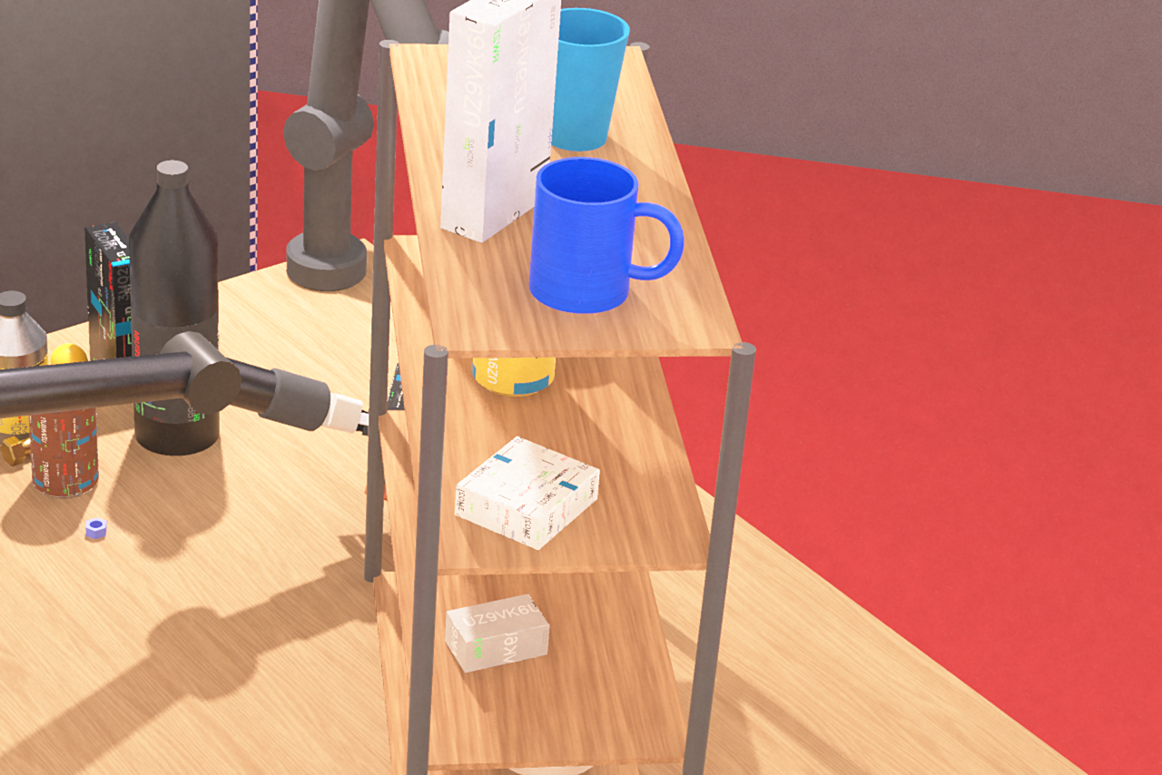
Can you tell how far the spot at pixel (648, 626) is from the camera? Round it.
about 2.1 meters

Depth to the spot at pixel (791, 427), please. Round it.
about 4.3 meters

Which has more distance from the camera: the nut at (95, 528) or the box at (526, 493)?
the nut

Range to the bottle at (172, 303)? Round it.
about 2.5 meters

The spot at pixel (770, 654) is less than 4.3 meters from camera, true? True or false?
true

